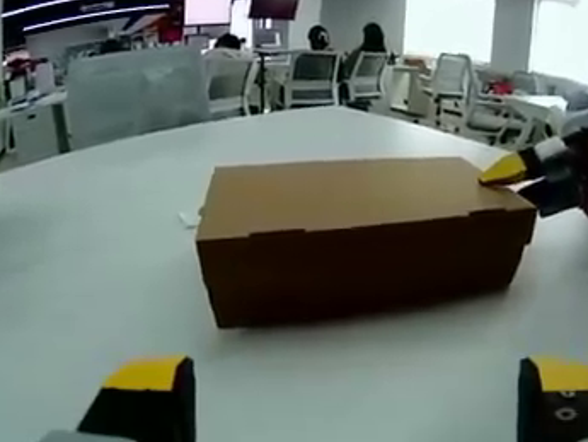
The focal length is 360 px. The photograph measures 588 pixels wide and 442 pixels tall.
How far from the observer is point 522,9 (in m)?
3.355

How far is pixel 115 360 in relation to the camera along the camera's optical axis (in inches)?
10.60

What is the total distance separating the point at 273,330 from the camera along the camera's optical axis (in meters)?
0.311

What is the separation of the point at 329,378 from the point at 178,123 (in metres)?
0.999

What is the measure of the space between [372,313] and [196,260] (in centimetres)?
21.1

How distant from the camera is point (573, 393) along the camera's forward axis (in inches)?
2.65

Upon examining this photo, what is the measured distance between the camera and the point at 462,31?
13.670ft

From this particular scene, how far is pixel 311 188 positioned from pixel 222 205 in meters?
0.085

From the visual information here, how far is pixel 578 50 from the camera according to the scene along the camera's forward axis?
2.959 meters

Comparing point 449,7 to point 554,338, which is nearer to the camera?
point 554,338

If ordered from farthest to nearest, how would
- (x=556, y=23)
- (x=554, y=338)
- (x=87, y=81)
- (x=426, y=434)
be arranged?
(x=556, y=23) → (x=87, y=81) → (x=554, y=338) → (x=426, y=434)

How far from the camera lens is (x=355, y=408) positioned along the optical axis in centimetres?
23.3

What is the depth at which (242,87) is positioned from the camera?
2439 millimetres

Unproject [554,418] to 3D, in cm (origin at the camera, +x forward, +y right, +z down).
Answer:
(6.1, 6.2, 5.1)

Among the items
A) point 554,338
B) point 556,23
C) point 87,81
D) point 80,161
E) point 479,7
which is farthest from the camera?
point 479,7

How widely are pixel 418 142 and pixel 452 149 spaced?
93 millimetres

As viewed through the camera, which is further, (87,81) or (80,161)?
(87,81)

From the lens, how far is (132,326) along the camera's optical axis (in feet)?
1.017

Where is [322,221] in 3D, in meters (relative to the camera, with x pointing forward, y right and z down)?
(0.285, 0.023, 0.000)

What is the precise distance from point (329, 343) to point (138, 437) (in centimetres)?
24.1

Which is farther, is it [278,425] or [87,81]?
[87,81]

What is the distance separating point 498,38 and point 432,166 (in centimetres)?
486.3

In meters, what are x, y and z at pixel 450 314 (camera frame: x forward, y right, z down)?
(0.315, 0.149, 0.092)
